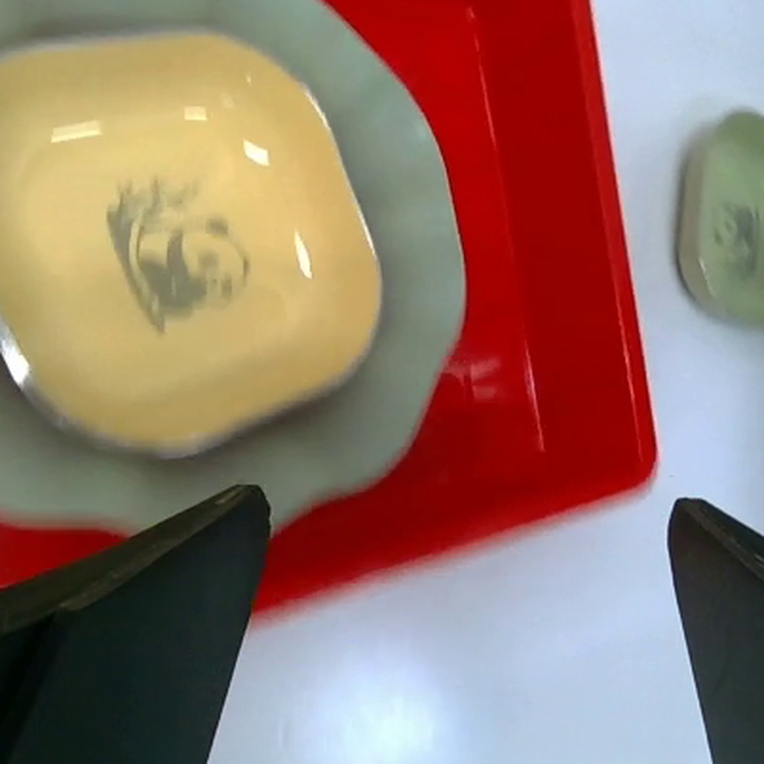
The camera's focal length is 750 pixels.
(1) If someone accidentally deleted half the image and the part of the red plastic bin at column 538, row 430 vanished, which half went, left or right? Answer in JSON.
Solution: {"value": "right"}
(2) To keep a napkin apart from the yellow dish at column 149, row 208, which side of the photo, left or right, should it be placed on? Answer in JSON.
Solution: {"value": "right"}
